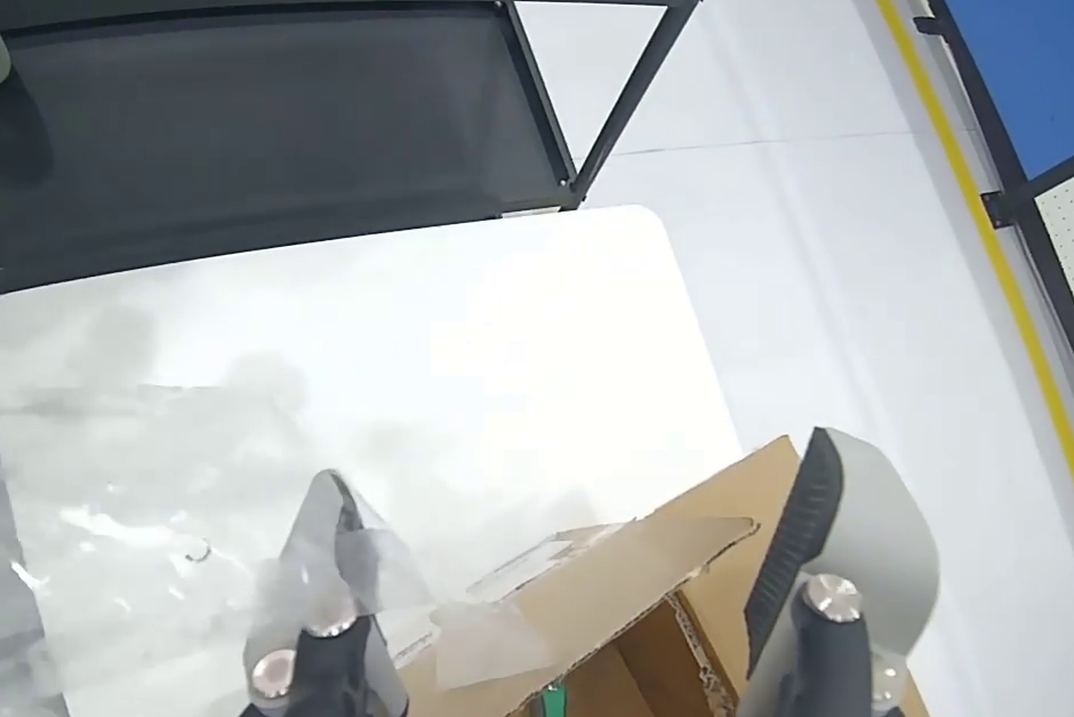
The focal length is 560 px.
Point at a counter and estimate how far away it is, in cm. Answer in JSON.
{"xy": [361, 329], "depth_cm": 47.3}
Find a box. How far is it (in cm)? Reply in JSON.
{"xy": [615, 603], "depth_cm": 23.2}
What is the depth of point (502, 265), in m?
0.525
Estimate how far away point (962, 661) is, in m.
1.460
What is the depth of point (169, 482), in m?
0.407
